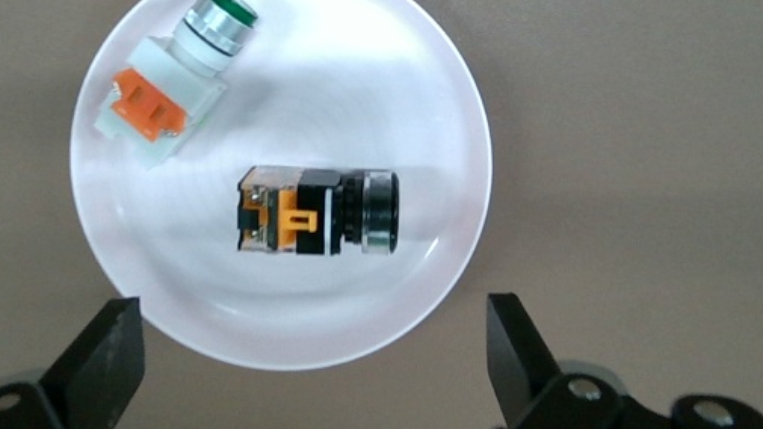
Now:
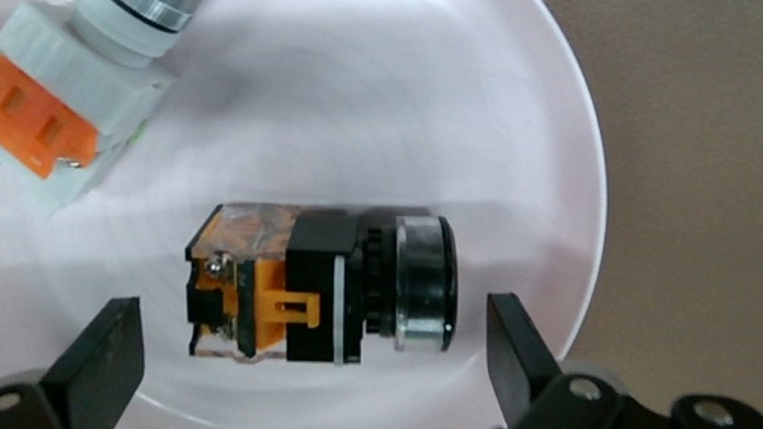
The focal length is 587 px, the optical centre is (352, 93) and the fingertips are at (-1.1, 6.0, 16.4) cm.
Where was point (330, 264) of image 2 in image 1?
[323, 193]
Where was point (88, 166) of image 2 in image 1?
[177, 136]
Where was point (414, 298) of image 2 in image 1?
[373, 218]
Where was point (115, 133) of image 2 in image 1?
[195, 116]
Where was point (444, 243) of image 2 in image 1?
[392, 186]
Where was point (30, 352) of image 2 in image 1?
[131, 261]
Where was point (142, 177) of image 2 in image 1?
[203, 149]
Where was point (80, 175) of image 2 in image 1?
[171, 142]
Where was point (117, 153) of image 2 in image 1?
[191, 132]
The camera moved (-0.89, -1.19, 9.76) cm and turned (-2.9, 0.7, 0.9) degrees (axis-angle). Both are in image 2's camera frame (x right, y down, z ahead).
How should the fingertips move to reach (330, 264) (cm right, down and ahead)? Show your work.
Match in image 1: (323, 193)
Lens distortion: small
Corrected for the turn = (323, 193) rotated by (2.9, -0.7, -0.9) degrees = (317, 163)
Parallax in y = 163 - 264 = -101 px
Pixels from centre = 163 - 93 = 70 px
Depth = (focal length × move down - pixels from centre × move ahead) / parallax = (587 × (-1.19) - 70 × 9.76) / (-101) = (-698.53 - 683.2) / (-101) = -1381.73 / (-101) = 13.7 cm
Right of the camera = (x - centre x) × depth / focal length = (330 - 352) × 13.7 / 587 = -0.5 cm
Down from the camera = (y - centre y) × depth / focal length = (264 - 93) × 13.7 / 587 = 4.0 cm
From the fingertips = (right, down, depth) - fingertips = (-0.5, 4.0, 13.7) - (-1.1, 6.0, 16.4) = (0.6, -2.0, -2.7) cm
If I closed now, would that point be between the fingertips? no
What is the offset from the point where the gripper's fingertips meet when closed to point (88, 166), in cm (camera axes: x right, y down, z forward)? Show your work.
Match in image 1: (177, 136)
Lens distortion: small
Corrected for the turn = (177, 136) rotated by (2.9, -0.7, -0.9) degrees = (170, 109)
Parallax in x = 170 - 88 = 82 px
Pixels from centre = 170 - 352 = -182 px
Depth = (focal length × move right - pixels from centre × move ahead) / parallax = (587 × (-0.89) - (-182) × 9.76) / 82 = (-522.43 - (-1776.32)) / 82 = 1253.89 / 82 = 15.3 cm
Right of the camera = (x - centre x) × depth / focal length = (88 - 352) × 15.3 / 587 = -6.9 cm
Down from the camera = (y - centre y) × depth / focal length = (166 - 93) × 15.3 / 587 = 1.9 cm
From the fingertips = (right, down, depth) - fingertips = (-6.9, 1.9, 15.3) - (-1.1, 6.0, 16.4) = (-5.8, -4.1, -1.1) cm
If I closed now, would that point be between the fingertips? no
